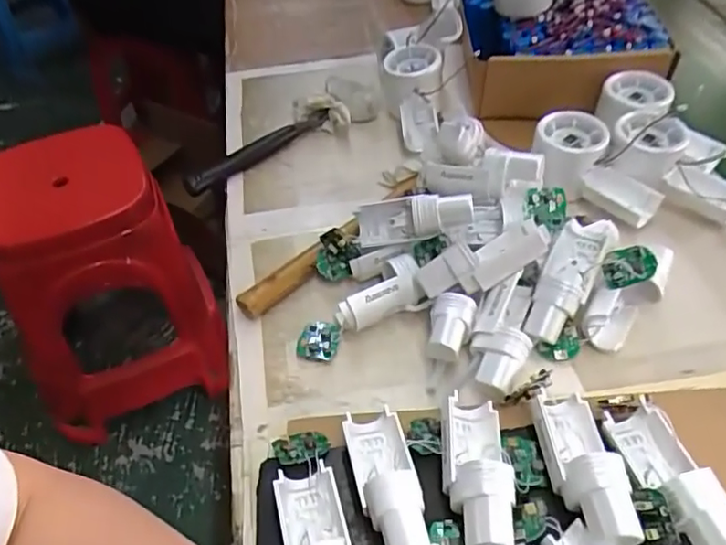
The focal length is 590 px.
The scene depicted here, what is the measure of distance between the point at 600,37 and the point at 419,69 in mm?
173

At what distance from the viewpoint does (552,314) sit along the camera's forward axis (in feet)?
1.353

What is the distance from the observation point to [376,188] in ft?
1.801

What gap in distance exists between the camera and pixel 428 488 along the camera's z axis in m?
0.348

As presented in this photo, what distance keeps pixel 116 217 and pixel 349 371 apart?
0.618 metres

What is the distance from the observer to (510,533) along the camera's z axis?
0.989 ft

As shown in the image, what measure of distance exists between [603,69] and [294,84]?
329 millimetres

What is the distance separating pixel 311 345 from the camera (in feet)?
1.396

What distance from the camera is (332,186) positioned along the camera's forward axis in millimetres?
557

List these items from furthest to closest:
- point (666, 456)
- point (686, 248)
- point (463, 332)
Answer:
1. point (686, 248)
2. point (463, 332)
3. point (666, 456)

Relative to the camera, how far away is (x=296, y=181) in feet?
1.838

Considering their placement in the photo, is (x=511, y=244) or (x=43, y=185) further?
(x=43, y=185)

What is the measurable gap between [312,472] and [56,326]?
2.530 feet

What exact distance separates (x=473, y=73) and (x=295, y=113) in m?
0.183

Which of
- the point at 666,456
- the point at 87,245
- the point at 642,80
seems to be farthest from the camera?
the point at 87,245

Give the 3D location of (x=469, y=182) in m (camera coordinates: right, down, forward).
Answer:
(0.085, -0.072, 0.481)

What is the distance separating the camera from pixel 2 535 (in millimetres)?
261

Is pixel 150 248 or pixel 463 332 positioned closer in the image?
pixel 463 332

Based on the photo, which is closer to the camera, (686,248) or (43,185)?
(686,248)

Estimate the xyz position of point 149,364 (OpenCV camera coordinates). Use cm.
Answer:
(-41.0, 17.6, 110.2)

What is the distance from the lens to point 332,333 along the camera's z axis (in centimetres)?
43.6

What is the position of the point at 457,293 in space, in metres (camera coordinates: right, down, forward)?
(0.066, 0.015, 0.416)

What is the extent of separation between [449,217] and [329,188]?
0.162 m
